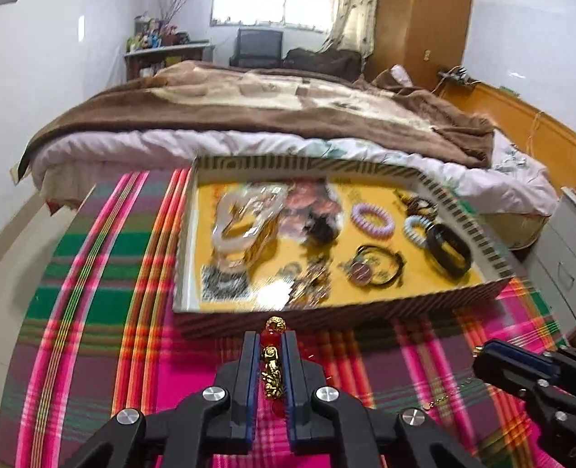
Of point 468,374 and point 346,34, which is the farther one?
point 346,34

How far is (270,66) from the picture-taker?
7.462 ft

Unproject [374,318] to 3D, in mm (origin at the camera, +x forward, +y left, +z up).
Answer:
(198, -66, -62)

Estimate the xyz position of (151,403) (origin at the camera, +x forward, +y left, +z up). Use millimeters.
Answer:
(133, 84, -102)

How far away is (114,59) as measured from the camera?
1.62 m

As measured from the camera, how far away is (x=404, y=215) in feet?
1.09

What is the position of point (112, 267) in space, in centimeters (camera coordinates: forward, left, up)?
(21.3, 15.6, -2.7)

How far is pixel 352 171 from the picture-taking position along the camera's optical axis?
37.9 cm

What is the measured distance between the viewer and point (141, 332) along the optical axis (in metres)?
0.17

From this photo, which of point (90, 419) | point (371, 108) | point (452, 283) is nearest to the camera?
point (90, 419)

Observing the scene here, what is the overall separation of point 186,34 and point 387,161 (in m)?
2.48

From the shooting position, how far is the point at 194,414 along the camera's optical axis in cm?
6.3

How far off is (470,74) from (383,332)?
233.3 centimetres

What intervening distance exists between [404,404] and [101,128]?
0.76m

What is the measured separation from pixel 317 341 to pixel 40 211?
1597 millimetres

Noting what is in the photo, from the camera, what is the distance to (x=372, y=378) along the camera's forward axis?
0.17 m

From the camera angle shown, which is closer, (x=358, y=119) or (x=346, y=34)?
(x=358, y=119)

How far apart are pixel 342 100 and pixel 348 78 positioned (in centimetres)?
131.0

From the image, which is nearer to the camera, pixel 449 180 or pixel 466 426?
pixel 466 426

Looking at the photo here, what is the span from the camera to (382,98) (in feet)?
5.04

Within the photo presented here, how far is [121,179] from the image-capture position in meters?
0.33

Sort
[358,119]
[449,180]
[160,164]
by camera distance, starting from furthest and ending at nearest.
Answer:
[358,119], [449,180], [160,164]

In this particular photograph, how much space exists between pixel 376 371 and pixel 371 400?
0.076 feet
